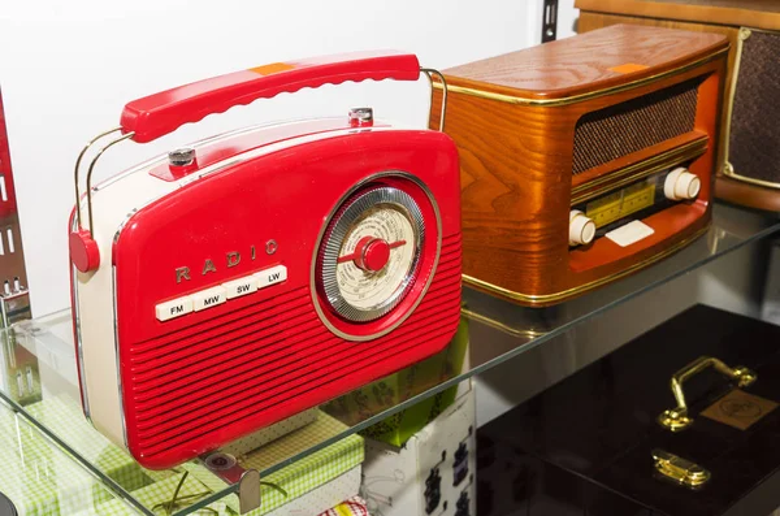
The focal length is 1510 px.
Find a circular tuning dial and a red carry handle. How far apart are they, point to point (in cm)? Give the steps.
Circular tuning dial: at (371, 254), depth ≈ 109.9 cm
Red carry handle: at (256, 87), depth ≈ 103.8 cm
Gap across the image ≈ 13.9 cm
Depth gap = 109.9 − 103.8 = 6.1 cm
Distance = √(gap across the image² + depth gap²) = √(13.9² + 6.1²) = 15.2 cm
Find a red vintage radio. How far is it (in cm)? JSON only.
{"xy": [258, 260], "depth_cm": 102.5}
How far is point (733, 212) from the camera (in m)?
1.54
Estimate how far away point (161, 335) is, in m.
0.99
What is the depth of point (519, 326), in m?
1.31
